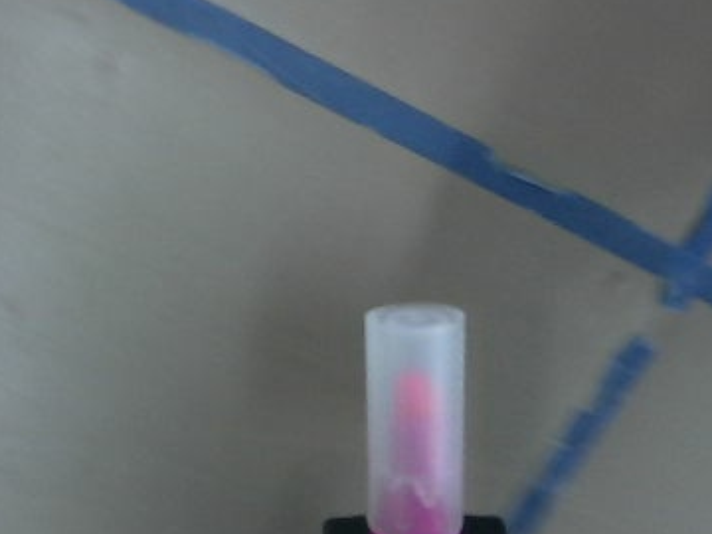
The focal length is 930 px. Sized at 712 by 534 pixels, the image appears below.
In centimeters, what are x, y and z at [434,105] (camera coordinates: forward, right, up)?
(22.8, 1.9, 4.0)

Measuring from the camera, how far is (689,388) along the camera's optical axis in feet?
0.862

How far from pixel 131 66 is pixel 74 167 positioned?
0.028m

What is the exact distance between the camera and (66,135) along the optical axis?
8.63 inches

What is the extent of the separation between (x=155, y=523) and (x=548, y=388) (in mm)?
115

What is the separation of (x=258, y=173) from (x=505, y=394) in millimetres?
92

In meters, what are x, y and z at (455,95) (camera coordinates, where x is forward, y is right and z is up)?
(0.228, 0.025, 0.042)

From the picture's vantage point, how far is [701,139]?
239 mm

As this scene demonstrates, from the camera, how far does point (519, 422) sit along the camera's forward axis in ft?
0.851

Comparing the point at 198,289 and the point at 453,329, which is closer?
the point at 453,329

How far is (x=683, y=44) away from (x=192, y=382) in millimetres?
152

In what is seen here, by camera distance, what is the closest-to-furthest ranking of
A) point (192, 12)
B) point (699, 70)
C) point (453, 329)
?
1. point (453, 329)
2. point (192, 12)
3. point (699, 70)

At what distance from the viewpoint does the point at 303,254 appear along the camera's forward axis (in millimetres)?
236

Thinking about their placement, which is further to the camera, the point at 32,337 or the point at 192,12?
the point at 32,337

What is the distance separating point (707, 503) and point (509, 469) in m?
0.064

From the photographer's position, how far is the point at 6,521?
0.822ft

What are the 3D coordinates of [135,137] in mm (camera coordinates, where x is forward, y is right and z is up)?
(221, -53, 31)

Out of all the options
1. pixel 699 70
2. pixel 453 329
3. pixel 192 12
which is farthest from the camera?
pixel 699 70

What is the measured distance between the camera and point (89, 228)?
0.227m

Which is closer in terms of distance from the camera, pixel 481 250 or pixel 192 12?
pixel 192 12

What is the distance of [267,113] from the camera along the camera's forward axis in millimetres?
223

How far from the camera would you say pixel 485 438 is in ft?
0.849

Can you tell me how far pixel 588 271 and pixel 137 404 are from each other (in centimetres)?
12.4
